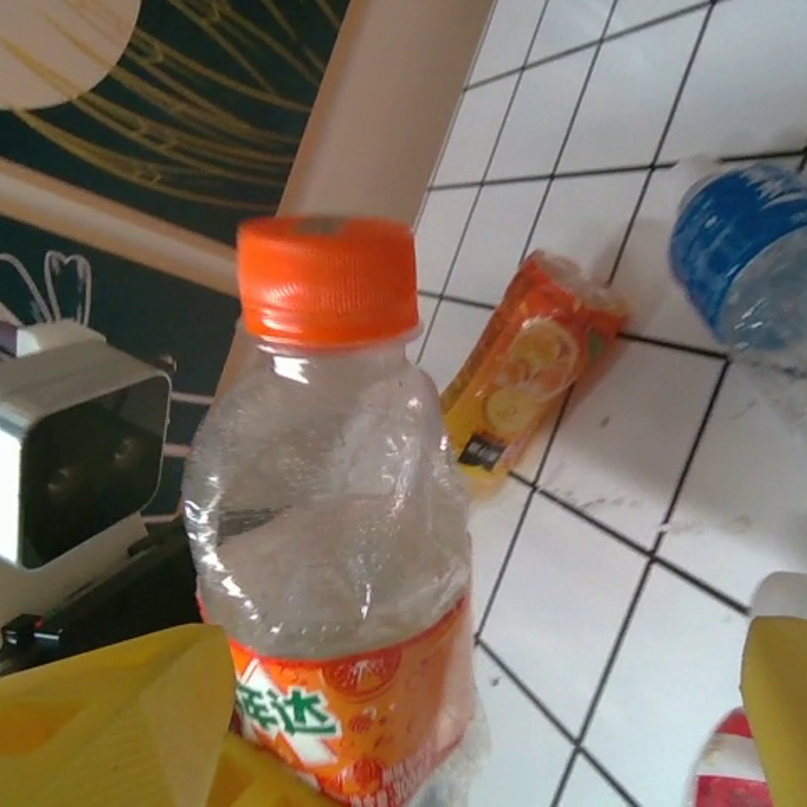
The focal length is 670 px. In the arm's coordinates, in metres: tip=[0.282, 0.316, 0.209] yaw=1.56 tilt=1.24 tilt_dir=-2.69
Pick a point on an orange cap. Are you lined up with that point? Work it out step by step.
Orange cap: at (327, 278)
Where the gripper would land if lowered straight down: right of the picture
Offset right in the picture ≈ -0.005 m
Offset up in the picture ≈ 0.058 m
Picture right, in the arm's axes = (cos(yaw), sin(yaw)) = (cos(1.56), sin(1.56)) = (0.011, 1.000)
Picture up, in the arm's axes = (-sin(yaw), cos(yaw)) = (-1.000, 0.011)
Move = offset right × picture right + offset up × picture up = -0.005 × (0.011, 1.000) + 0.058 × (-1.000, 0.011) = (-0.058, -0.004) m
New position = tip + move = (0.282, 0.316) + (-0.058, -0.004) = (0.224, 0.312) m
Distance to move = √((-0.058)² + (-0.004)²) = 0.058 m
Lined up (within 0.02 m)? 0.058 ≥ 0.02, so no
